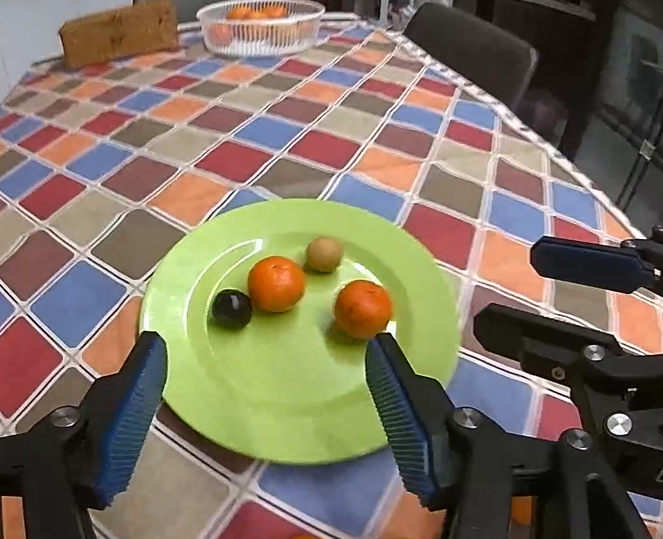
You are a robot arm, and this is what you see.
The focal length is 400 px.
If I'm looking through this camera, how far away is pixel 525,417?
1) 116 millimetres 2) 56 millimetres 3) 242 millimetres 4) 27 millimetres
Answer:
3) 242 millimetres
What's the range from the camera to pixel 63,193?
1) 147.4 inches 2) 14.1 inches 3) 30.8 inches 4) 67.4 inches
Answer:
2) 14.1 inches
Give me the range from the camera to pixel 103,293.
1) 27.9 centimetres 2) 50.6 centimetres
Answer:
1) 27.9 centimetres
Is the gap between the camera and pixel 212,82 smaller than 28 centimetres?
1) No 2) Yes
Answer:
1) No
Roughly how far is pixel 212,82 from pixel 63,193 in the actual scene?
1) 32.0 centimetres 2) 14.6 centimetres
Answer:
1) 32.0 centimetres
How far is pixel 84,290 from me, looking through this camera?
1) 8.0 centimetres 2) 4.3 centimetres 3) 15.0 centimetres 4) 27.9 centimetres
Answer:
4) 27.9 centimetres
